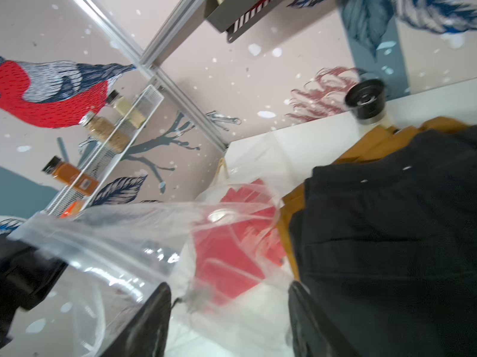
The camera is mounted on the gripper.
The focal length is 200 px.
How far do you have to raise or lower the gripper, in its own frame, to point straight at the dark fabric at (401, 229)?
The up/down offset of the dark fabric at (401, 229) from the tool axis, in the end effector's frame, is 52mm down.
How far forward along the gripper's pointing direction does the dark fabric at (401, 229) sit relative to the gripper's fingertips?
In the gripper's forward direction, the gap from the tips to the dark fabric at (401, 229) measures 103mm.
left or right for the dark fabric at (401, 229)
In this image, the dark fabric at (401, 229) sits on the gripper's right.
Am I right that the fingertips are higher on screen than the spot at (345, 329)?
Yes.
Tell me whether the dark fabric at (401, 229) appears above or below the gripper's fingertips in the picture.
The dark fabric at (401, 229) appears above the gripper's fingertips in the picture.
